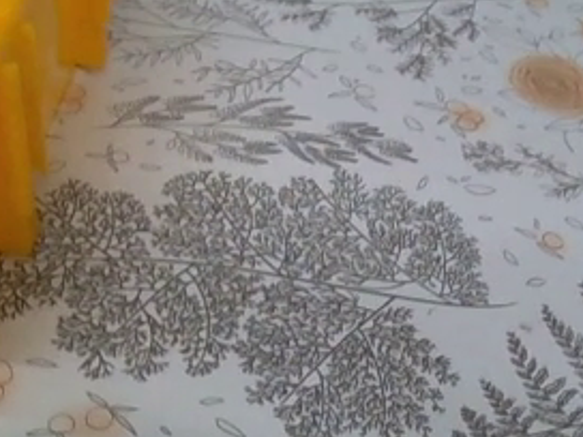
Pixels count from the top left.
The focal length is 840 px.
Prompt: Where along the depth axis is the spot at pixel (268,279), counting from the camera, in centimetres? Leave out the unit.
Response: 25.6

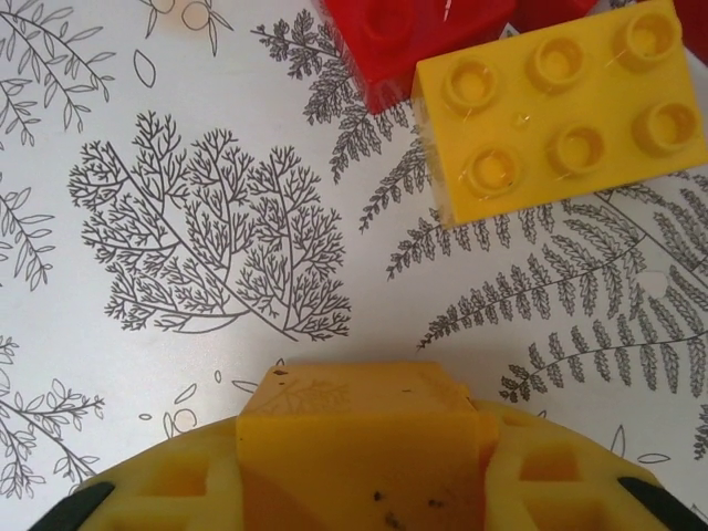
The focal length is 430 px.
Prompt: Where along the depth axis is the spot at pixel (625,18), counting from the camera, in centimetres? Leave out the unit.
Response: 7.8

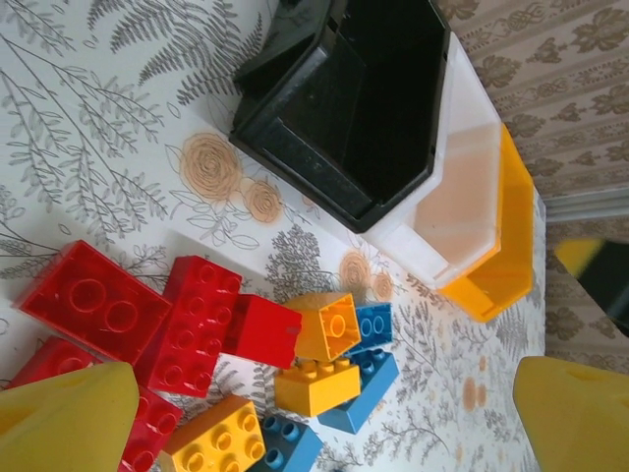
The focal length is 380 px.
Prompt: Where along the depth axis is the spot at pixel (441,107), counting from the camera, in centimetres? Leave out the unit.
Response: 27.8

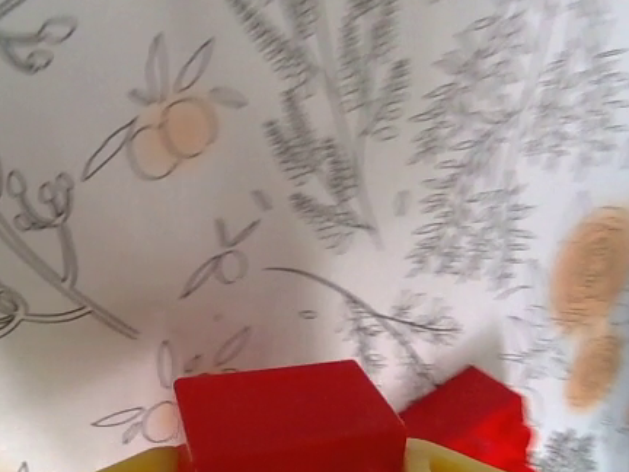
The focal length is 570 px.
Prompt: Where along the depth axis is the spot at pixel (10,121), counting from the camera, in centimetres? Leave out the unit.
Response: 8.8

